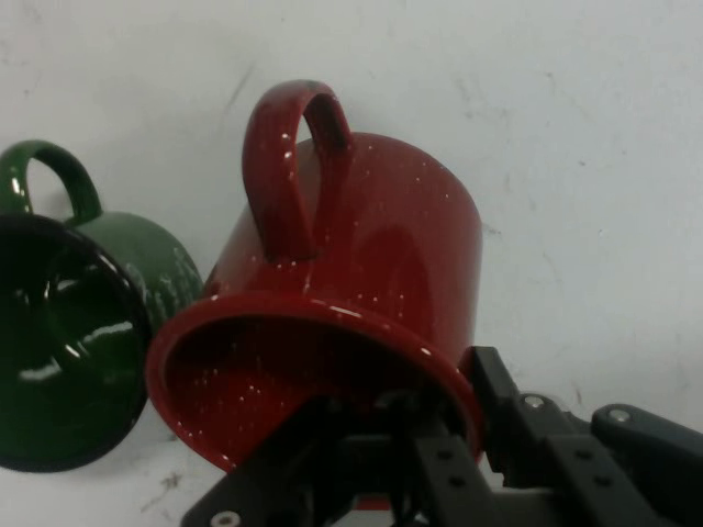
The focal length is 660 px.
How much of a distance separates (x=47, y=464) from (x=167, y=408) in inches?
4.34

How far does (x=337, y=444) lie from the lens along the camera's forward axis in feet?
0.45

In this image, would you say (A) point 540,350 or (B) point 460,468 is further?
(A) point 540,350

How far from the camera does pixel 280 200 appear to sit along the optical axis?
5.22 inches

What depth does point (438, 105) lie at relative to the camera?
0.916ft

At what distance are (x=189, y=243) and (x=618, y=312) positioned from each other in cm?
19.2

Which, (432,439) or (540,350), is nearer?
(432,439)

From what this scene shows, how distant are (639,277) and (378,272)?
18.1 centimetres

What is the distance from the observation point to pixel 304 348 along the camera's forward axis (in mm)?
209

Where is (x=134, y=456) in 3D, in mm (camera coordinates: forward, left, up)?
(326, 106, -94)

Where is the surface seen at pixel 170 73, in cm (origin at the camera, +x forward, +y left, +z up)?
(28.8, 7.8, 8.2)

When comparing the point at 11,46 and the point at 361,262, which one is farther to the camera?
the point at 11,46

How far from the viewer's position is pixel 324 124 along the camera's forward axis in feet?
0.57

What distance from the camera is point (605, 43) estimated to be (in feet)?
0.88

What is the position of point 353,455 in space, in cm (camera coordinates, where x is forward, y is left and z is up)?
(13.6, 0.0, -3.9)

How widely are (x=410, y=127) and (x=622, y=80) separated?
8.7cm

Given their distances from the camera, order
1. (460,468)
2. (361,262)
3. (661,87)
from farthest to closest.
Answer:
(661,87), (361,262), (460,468)

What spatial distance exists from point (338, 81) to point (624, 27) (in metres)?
0.12

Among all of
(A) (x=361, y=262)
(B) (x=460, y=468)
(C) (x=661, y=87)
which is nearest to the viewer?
(B) (x=460, y=468)

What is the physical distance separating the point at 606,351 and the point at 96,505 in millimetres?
256

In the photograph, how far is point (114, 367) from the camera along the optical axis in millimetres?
311

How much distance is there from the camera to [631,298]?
0.942 feet

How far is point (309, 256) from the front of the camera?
0.468 ft
